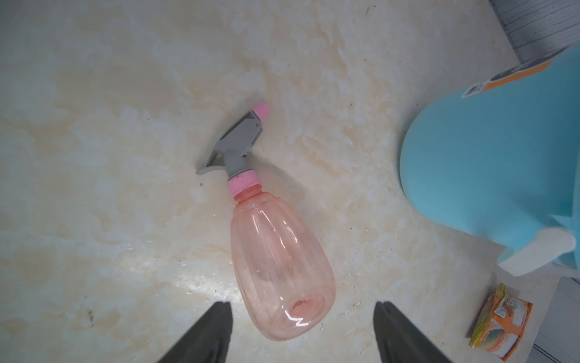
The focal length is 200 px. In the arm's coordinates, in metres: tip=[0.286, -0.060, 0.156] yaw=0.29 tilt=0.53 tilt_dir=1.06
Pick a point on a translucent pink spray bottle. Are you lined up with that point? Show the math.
Translucent pink spray bottle: at (285, 276)
Going straight down, the gripper lands at: (259, 247)
Offset right in the picture ≈ 0.017 m
Offset up in the picture ≈ -0.023 m
Picture right, in the arm's axes = (cos(yaw), sin(yaw)) = (cos(0.29), sin(0.29)) = (0.958, 0.286)
Picture up, in the arm's axes = (-sin(yaw), cos(yaw)) = (-0.286, 0.958)
Move = offset right × picture right + offset up × picture up = 0.017 × (0.958, 0.286) + (-0.023) × (-0.286, 0.958) = (0.023, -0.017) m
Goal = tip + move = (0.286, -0.060) + (0.023, -0.017) = (0.309, -0.077) m
Length of the move = √(0.023² + (-0.017)²) = 0.029 m
Lined up (within 0.02 m)? 0.029 ≥ 0.02, so no
